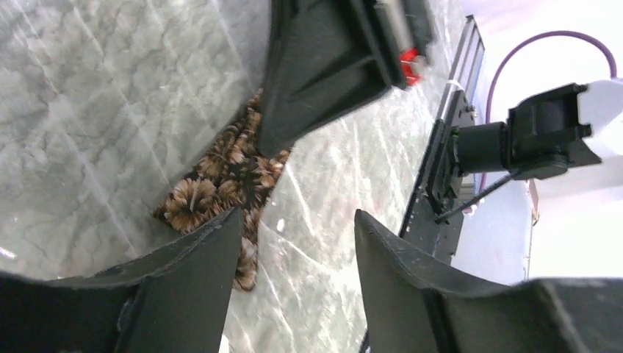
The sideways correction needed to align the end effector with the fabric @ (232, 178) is 4 centimeters to the left.
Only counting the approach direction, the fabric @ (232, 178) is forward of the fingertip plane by 3 centimeters.
